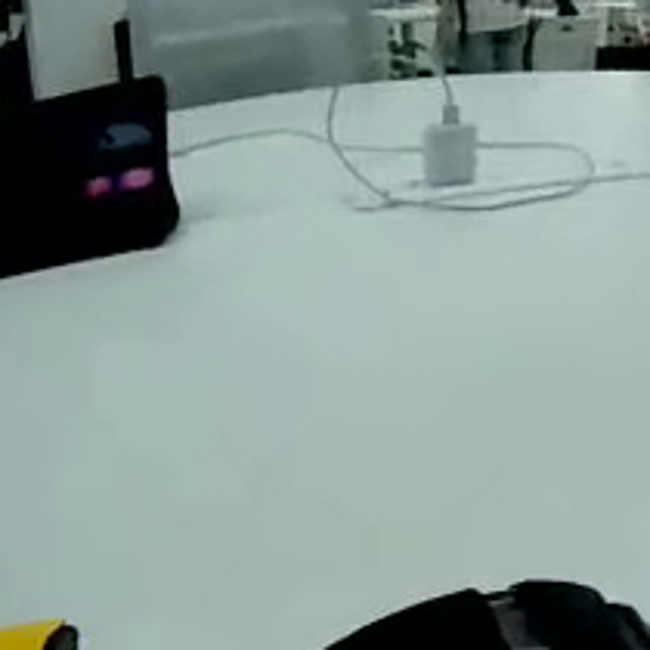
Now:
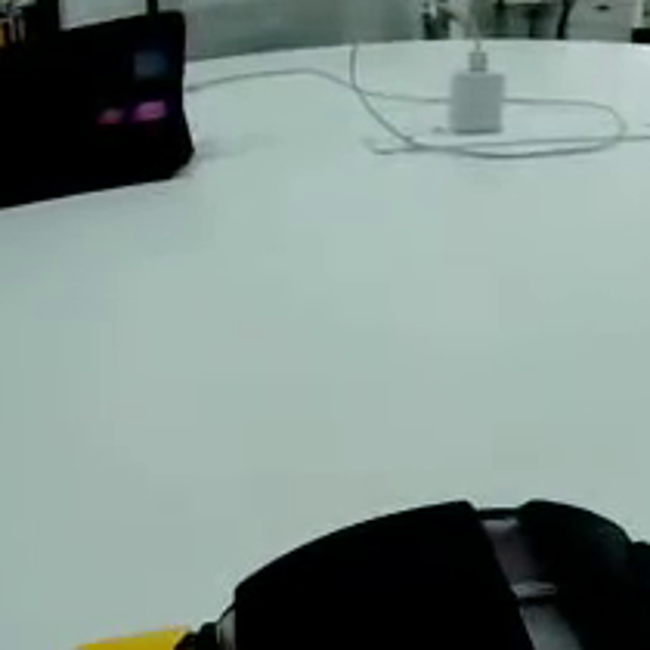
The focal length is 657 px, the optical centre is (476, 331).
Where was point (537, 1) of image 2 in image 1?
[501, 28]
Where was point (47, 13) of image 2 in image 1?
[17, 57]
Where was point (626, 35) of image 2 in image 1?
[591, 57]
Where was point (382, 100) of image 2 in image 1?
[358, 154]
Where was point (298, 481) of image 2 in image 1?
[312, 549]
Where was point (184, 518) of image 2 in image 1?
[212, 589]
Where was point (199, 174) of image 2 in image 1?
[185, 239]
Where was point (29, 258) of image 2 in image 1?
[29, 333]
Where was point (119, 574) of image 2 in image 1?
[158, 644]
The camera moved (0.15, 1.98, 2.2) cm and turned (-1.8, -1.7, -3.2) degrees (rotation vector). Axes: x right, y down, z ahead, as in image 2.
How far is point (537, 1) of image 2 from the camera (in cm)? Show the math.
Match in image 1: (501, 28)
Lens distortion: too large to triangulate
Estimated depth ≈ 263.5 cm
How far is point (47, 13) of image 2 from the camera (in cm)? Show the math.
Match in image 1: (17, 57)
Lens distortion: too large to triangulate
Estimated depth ≈ 373.5 cm
